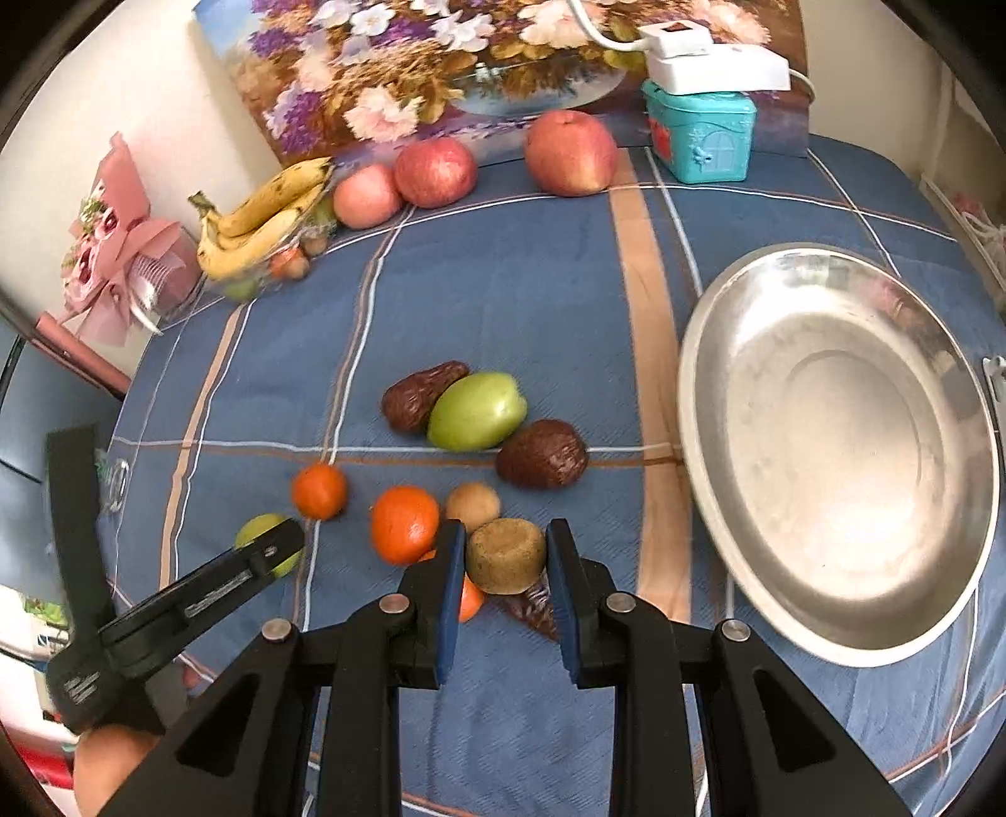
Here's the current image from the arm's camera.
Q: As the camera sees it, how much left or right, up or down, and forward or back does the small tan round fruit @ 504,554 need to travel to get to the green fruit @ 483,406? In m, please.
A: Left by 0.01 metres, then up by 0.04 metres, then forward by 0.08 metres.
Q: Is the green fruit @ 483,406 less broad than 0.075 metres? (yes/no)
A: Yes.
